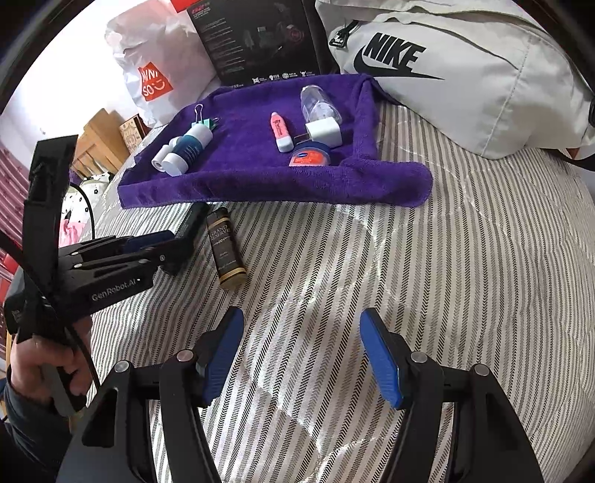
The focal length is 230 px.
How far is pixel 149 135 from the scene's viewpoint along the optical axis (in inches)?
16.16

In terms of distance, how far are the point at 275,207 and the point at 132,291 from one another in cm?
13.3

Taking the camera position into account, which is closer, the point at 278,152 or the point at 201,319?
the point at 201,319

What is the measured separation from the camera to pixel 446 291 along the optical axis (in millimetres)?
131

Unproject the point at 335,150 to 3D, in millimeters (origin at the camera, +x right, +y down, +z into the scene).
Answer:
(32, -100, 207)

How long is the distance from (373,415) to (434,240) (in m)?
0.127

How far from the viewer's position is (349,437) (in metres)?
0.103

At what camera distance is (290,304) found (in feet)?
0.503

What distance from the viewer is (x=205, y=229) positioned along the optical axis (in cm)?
20.6

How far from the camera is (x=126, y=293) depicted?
0.108 metres

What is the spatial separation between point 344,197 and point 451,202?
0.095 meters

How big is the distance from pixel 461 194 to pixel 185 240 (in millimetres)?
250

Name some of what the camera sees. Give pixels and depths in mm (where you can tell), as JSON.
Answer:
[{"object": "brown Grand Reserve tube", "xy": [225, 253], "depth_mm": 174}, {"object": "purple towel", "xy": [260, 178], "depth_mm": 171}, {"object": "grey Nike bag", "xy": [464, 74]}]

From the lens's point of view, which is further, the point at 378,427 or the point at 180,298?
the point at 180,298

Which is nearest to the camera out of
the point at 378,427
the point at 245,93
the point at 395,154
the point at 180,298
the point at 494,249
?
the point at 378,427

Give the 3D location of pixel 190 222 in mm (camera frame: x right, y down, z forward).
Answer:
(-108, -29, 201)

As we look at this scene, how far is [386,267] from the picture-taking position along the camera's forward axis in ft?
0.492

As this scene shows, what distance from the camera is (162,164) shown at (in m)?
0.235
